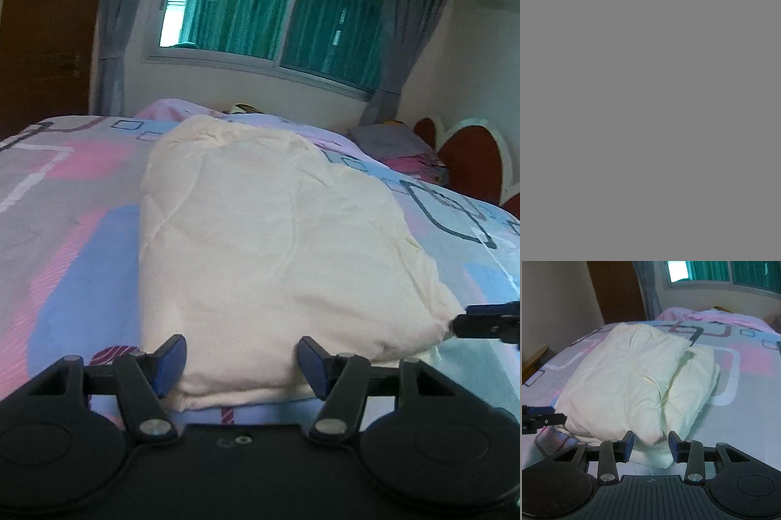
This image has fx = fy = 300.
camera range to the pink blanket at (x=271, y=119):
0.86 m
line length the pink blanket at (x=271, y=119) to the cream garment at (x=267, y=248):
0.80 m
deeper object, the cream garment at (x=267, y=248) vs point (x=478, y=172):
point (x=478, y=172)
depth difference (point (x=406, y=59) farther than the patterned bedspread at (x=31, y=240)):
1.35 m
